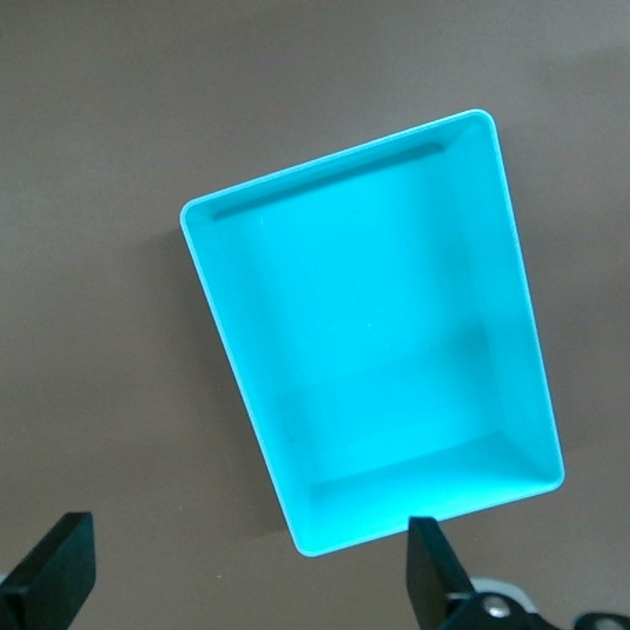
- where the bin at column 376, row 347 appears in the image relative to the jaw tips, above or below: above
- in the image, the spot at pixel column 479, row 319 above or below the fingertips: above
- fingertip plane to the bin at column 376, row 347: 37 centimetres
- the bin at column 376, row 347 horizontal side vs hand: right
